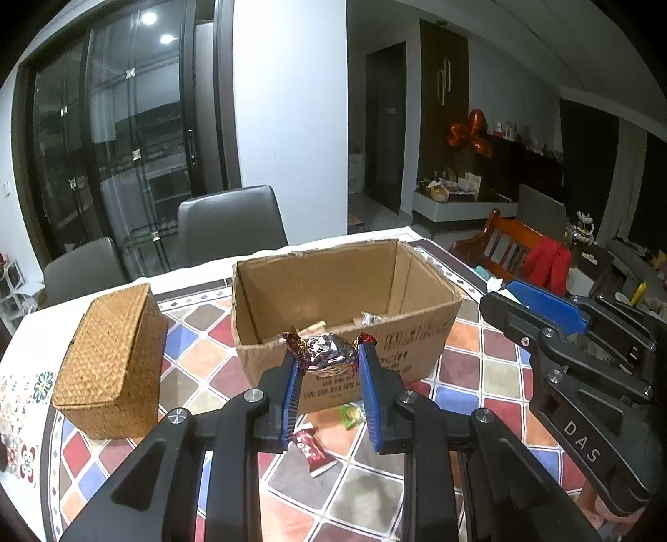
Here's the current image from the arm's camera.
<question>Determine whether the foil-wrapped candy at pixel (327, 354) or the tiled-pattern tablecloth at pixel (492, 375) is closer to the camera.</question>
<answer>the foil-wrapped candy</answer>
<question>Is the cardboard box at pixel (345, 308) or point (234, 392) the nearer one?</question>
<answer>Point (234, 392), I think.</answer>
<question>Depth to point (188, 233), please.</question>
<answer>Around 80 cm.</answer>
<question>Quick one: depth of point (425, 86)?</question>
<answer>181 cm, roughly.</answer>
<question>What depth does the camera see point (543, 216) at?</question>
<answer>Looks like 99 cm.</answer>
<question>What's the spatial distance between point (425, 86) and the cardboard box at pixel (345, 308)?</question>
<answer>Around 255 cm.</answer>
<question>Give me the depth of point (292, 258).</question>
<answer>About 33 cm.</answer>
<question>Where along the depth axis is point (406, 112), counting from the camera?</question>
<answer>Estimated at 220 cm.</answer>
